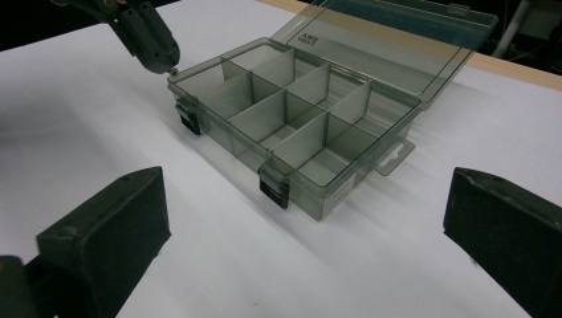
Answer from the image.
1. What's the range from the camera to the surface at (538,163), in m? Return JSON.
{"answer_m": 0.237}
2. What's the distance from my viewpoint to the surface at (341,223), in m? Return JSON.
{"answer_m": 0.206}
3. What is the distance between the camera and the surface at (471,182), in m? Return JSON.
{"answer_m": 0.075}
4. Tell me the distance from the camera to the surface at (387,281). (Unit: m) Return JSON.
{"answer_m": 0.177}
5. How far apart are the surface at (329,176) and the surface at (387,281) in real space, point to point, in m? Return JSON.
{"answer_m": 0.089}
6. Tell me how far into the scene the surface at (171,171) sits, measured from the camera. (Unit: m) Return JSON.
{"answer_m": 0.247}
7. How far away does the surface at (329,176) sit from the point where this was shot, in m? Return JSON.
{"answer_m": 0.235}
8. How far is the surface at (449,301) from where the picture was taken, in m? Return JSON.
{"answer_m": 0.167}
